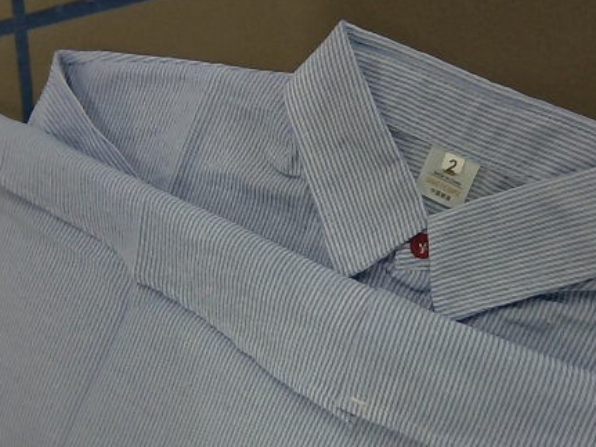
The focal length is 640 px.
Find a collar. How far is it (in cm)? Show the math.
Location: (574, 215)
Opposite edges: (430, 270), (502, 86)
Span in the image = √((502 - 430)² + (270 - 86)²) = 198 px
Physical span ≈ 9.1 cm
Depth = focal length · physical span / span in the image = 640 · 9.1 / 198 = 29.4 cm
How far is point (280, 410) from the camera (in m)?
0.335
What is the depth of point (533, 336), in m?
0.296
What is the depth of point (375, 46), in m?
0.313
